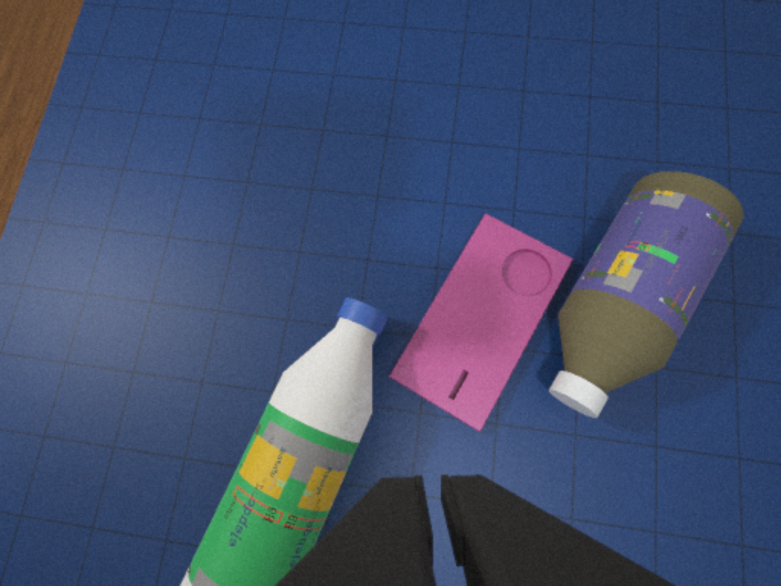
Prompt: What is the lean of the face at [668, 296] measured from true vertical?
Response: approx. 76 deg

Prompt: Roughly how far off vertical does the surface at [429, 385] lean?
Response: approx. 90 deg

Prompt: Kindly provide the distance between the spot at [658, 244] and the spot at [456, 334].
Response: approx. 13.0 cm

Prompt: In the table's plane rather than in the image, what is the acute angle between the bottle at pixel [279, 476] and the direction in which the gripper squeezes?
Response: approx. 65 deg

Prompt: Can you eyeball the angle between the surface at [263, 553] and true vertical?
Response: approx. 72 deg

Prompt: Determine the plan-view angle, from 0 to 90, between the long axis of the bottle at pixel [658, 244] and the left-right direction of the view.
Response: approx. 56 deg

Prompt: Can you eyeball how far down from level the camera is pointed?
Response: approx. 76 deg

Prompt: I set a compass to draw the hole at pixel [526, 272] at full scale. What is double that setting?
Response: approx. 3.4 cm

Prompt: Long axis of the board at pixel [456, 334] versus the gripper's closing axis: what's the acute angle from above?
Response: approx. 58 deg

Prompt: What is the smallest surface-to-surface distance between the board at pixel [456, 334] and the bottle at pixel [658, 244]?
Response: approx. 1.2 cm

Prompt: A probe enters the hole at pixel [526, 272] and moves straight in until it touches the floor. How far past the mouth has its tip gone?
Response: approx. 0.5 cm

